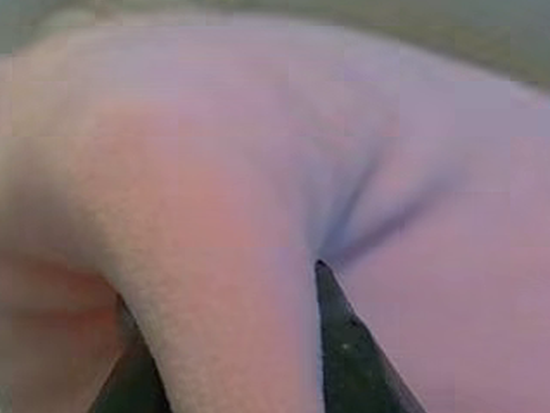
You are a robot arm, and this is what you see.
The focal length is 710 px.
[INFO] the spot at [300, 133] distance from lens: 0.097 m
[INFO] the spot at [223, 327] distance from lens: 0.060 m
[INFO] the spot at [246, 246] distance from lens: 0.065 m
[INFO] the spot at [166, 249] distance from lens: 0.064 m
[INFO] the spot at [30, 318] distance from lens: 0.112 m
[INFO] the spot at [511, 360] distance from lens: 0.113 m
